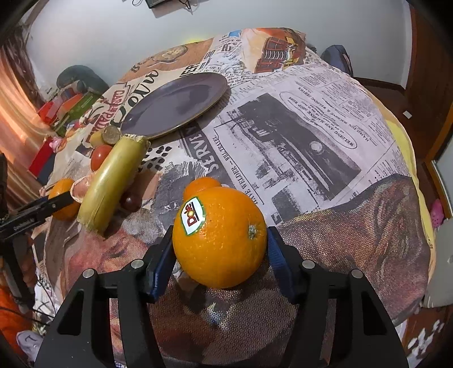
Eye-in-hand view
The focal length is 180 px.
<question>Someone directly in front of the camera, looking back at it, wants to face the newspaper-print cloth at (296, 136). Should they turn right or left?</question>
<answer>left</answer>
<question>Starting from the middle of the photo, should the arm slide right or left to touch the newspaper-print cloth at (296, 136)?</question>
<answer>right</answer>
